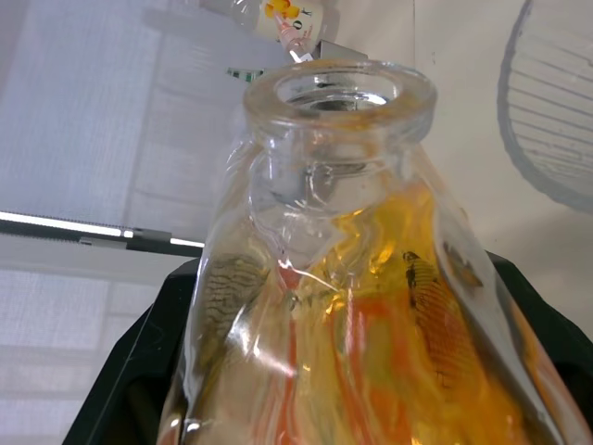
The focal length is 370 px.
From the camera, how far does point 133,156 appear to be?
0.661m

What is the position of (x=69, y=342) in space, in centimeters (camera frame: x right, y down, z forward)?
(-34.5, 18.4, 54.9)

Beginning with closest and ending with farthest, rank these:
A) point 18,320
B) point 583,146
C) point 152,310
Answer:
point 152,310 < point 583,146 < point 18,320

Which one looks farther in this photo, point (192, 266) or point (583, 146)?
point (583, 146)

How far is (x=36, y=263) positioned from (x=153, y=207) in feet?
0.650

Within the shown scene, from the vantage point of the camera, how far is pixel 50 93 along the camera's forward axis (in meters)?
0.616

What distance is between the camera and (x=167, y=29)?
0.663 meters

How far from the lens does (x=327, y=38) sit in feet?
1.542

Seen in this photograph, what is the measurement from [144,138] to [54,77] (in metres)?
0.171

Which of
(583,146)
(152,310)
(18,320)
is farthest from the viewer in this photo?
(18,320)

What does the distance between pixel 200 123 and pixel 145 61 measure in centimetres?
14.4

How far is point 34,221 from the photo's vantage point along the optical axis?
61.3 cm

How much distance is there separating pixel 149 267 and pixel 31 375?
0.221m

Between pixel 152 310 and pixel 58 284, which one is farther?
pixel 58 284

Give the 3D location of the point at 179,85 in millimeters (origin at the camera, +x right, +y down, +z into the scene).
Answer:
(-223, -259, 691)

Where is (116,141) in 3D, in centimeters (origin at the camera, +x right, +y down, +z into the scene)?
(-32.5, -14.5, 65.5)

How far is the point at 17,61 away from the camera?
59.2cm

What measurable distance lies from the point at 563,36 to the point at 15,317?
0.699m

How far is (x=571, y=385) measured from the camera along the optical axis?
0.057 meters

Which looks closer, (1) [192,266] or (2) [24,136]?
(1) [192,266]

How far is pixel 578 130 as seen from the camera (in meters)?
0.152

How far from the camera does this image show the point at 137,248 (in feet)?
2.164

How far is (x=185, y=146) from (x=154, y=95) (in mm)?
113
